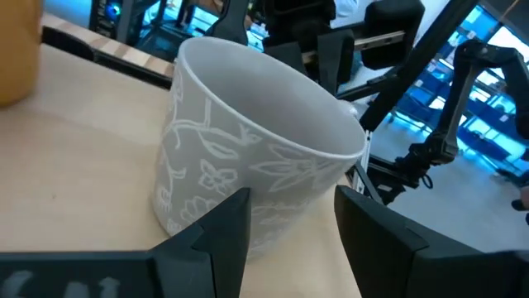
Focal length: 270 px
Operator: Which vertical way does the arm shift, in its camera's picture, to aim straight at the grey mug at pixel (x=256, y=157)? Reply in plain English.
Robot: Looks like up.
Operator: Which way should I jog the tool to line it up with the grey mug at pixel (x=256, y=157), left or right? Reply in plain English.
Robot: I'm going with left.
